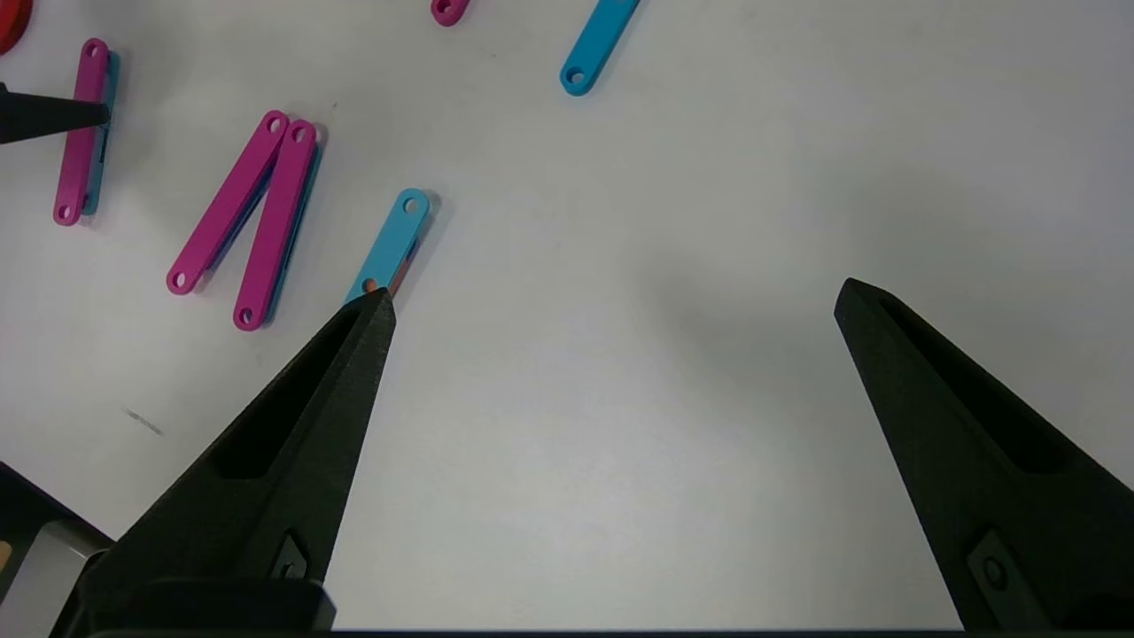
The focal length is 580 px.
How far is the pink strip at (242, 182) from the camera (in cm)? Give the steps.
Actual size ≈ 12.9 cm
Endpoints: (174, 294), (285, 114)
Size in pixels = √((285 - 174)² + (294 - 114)²) = 211 px
Distance = focal length × actual size / size in pixels = 580 × 12.9 / 211 = 35.5 cm
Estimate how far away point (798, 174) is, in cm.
28.1
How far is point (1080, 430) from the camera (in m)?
0.24
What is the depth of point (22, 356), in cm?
39.2
